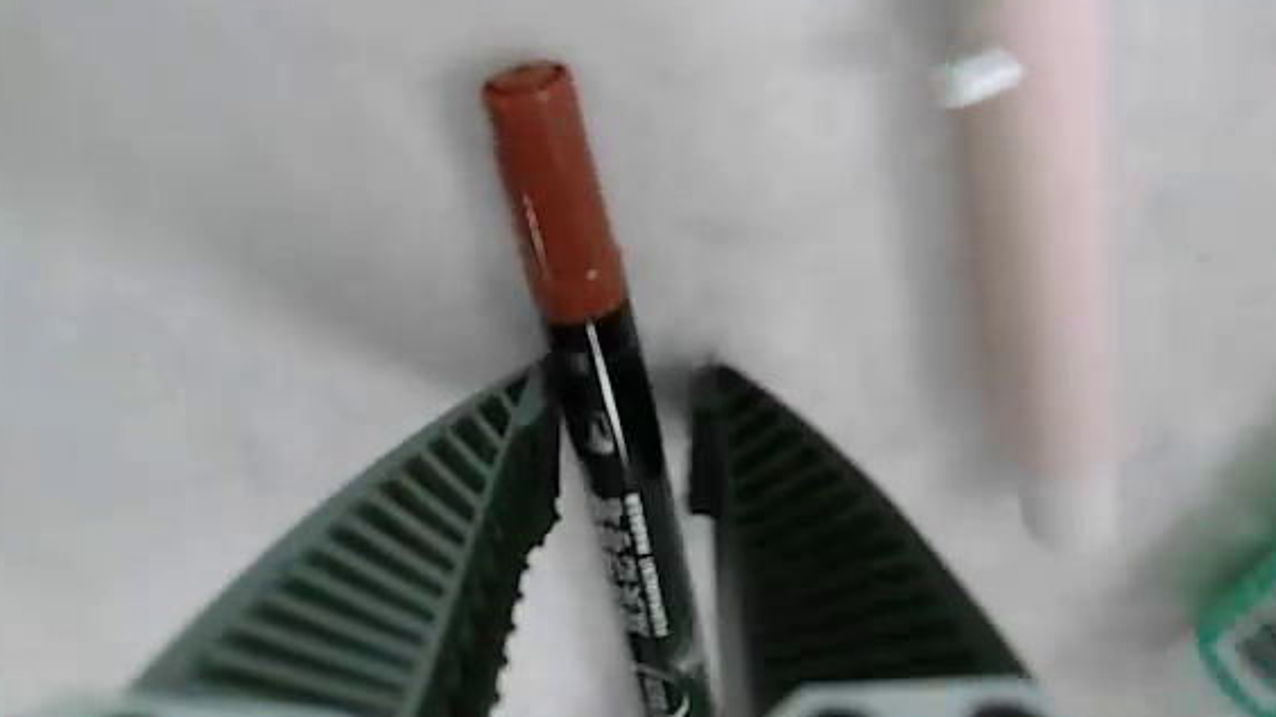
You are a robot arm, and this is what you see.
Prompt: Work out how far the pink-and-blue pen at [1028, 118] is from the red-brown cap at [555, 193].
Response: about 5.5 cm

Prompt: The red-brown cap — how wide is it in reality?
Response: about 1.1 cm

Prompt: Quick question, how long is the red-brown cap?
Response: about 3.3 cm

